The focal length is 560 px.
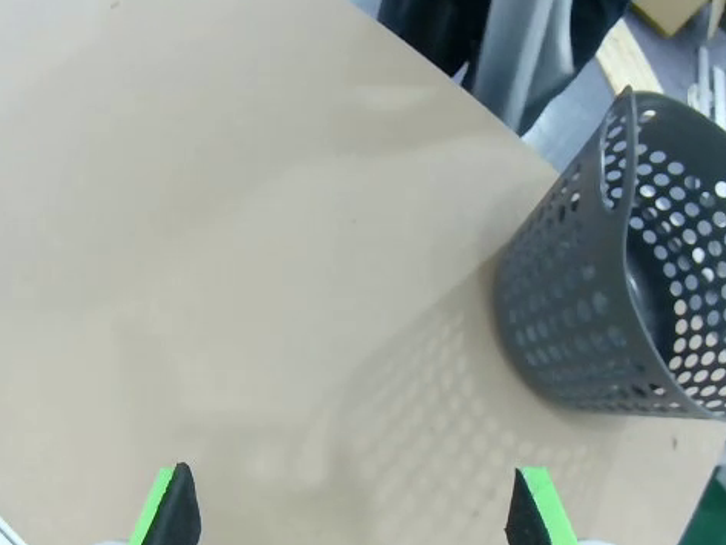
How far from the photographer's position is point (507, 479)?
44.7 centimetres

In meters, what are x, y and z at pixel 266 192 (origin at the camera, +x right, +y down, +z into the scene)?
(-0.084, -0.070, 0.475)

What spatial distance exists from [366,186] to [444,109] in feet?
0.42

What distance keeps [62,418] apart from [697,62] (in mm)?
2789

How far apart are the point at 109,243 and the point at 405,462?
30.5cm

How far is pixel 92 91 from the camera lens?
46.8 cm

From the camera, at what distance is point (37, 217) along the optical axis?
0.42 metres

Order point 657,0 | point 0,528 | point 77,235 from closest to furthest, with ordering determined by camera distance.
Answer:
point 0,528
point 77,235
point 657,0

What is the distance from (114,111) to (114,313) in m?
0.19

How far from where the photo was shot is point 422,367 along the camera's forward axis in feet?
1.51

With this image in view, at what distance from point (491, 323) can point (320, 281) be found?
15.8 cm

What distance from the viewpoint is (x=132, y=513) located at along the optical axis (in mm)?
370

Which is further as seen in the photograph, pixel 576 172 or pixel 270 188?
pixel 270 188

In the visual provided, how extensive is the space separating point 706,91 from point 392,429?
2428 millimetres

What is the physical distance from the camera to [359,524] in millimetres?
408

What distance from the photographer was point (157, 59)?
19.43 inches

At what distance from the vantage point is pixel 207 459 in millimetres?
396

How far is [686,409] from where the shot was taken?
1.013 ft

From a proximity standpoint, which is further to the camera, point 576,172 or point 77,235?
point 77,235

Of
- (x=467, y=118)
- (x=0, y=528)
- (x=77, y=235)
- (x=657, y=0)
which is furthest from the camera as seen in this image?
(x=657, y=0)

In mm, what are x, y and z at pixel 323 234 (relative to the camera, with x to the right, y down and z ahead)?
(-34, -33, 476)

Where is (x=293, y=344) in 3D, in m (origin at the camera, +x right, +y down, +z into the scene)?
(-0.055, 0.057, 0.440)

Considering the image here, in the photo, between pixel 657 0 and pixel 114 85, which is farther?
pixel 657 0
